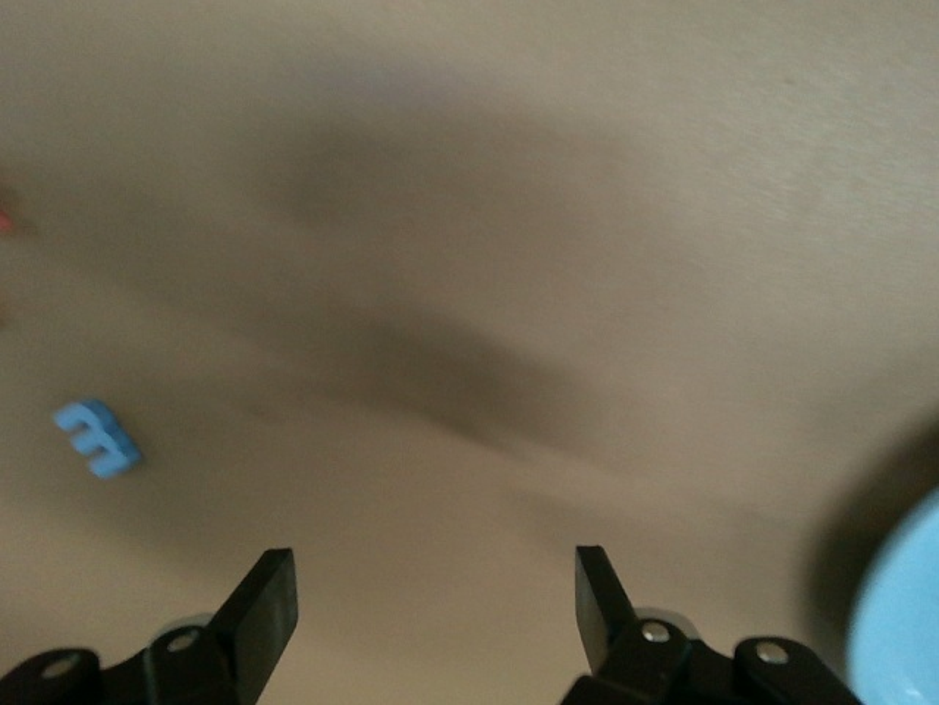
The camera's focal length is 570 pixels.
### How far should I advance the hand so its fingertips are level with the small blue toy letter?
~0.106 metres

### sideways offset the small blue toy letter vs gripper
0.163 metres to the left

